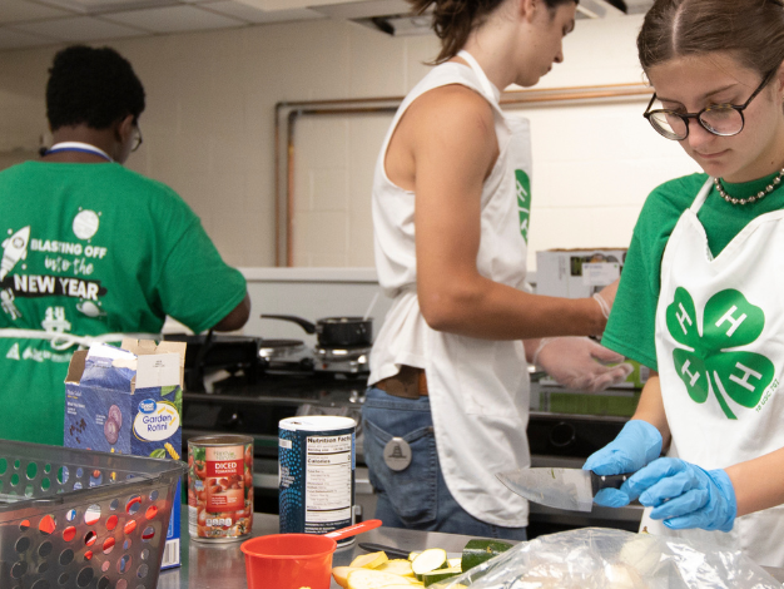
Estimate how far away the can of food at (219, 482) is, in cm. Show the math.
Opposite edges: (219, 434), (221, 542)
Real span ≈ 11.5 cm
Span in pixels = √((221 - 219)² + (542 - 434)²) = 108 px
Focal length ≈ 1150 px
Depth = focal length · real span / span in pixels = 1150 · 11.5 / 108 = 122.5 cm
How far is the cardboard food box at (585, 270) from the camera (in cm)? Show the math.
Opposite edges: (534, 272), (619, 272)
Real span ≈ 19.0 cm
Span in pixels = 619 - 534 = 85 px
Depth = focal length · real span / span in pixels = 1150 · 19.0 / 85 = 257.1 cm
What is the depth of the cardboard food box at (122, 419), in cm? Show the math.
Opposite edges: (164, 342), (161, 568)
Real span ≈ 22.3 cm
Span in pixels = √((164 - 161)² + (568 - 342)²) = 226 px
Depth = focal length · real span / span in pixels = 1150 · 22.3 / 226 = 113.5 cm
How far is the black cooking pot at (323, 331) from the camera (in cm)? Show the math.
Opposite edges: (261, 317), (372, 320)
Real span ≈ 25.2 cm
Span in pixels = √((372 - 261)² + (320 - 317)²) = 111 px
Depth = focal length · real span / span in pixels = 1150 · 25.2 / 111 = 261.1 cm
